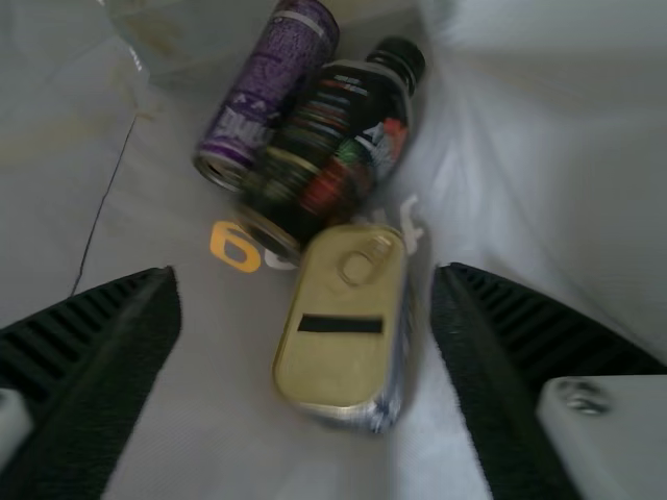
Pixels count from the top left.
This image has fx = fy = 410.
What distance is there between the point at (x=191, y=241) and the tin at (x=340, y=364)?
Roughly 15.7 cm.

Find the depth of the bottle at (x=334, y=146).
Roughly 23.9 cm.

is the point at (x=121, y=290) nearer to camera compared to the point at (x=306, y=285)
Yes.

Which is the far one, the tin at (x=340, y=364) or the point at (x=239, y=452)?
The point at (x=239, y=452).

What's the camera depth reading for the point at (x=525, y=249)?
Roughly 25.3 cm.

